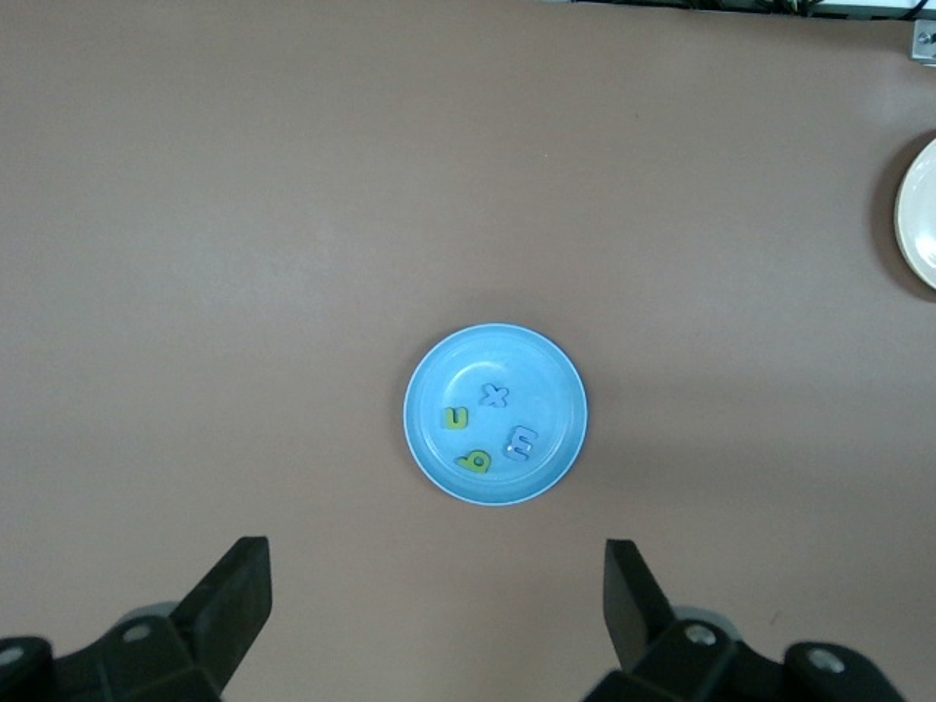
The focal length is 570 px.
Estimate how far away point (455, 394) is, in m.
0.635
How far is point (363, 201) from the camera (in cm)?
62.5
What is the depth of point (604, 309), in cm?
63.9
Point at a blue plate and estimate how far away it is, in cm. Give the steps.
Position in the image: (495, 408)
Edge pixels: (431, 479), (560, 350)
Size in the image = sqrt((560 - 431)^2 + (479 - 350)^2) = 182 px
Real size: about 20.1 cm
Distance from the camera = focal length * real size / size in the image = 570 * 20.1 / 182 = 63.0 cm
